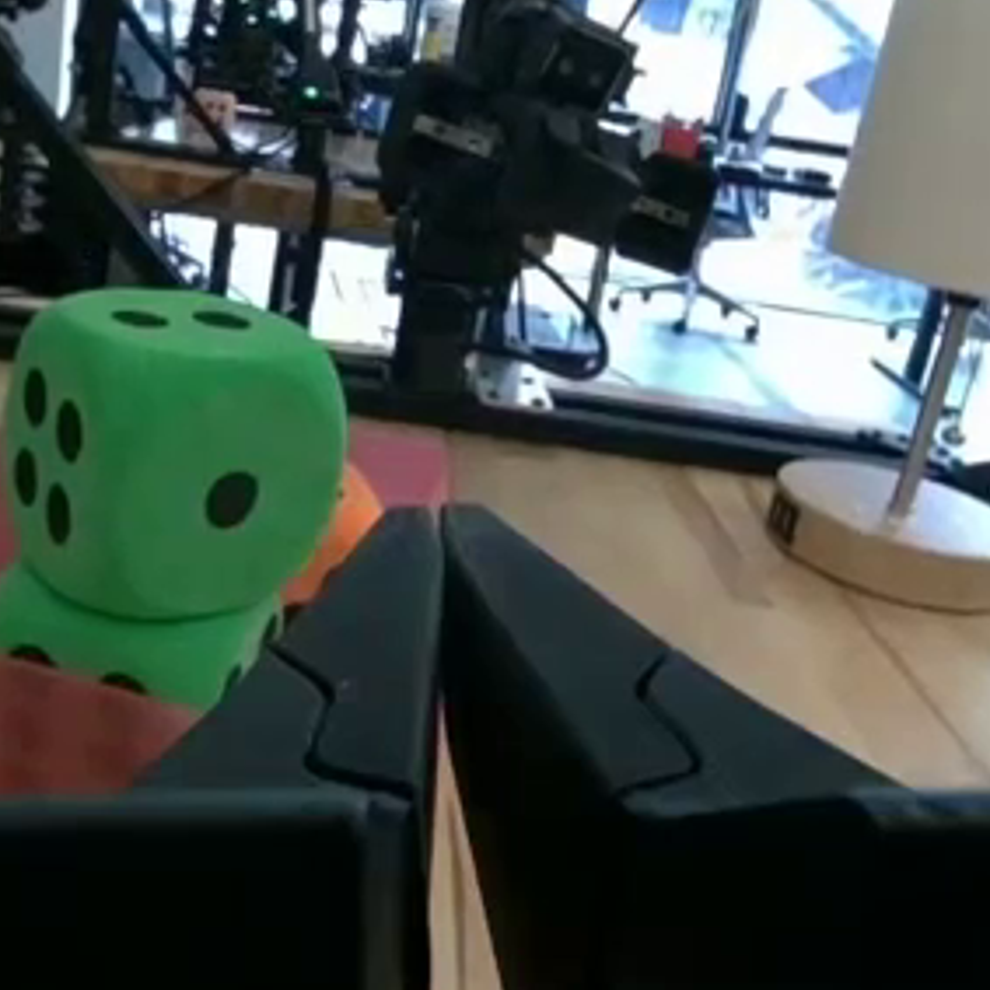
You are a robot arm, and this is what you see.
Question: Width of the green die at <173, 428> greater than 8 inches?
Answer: no

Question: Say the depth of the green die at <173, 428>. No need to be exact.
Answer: 12 inches

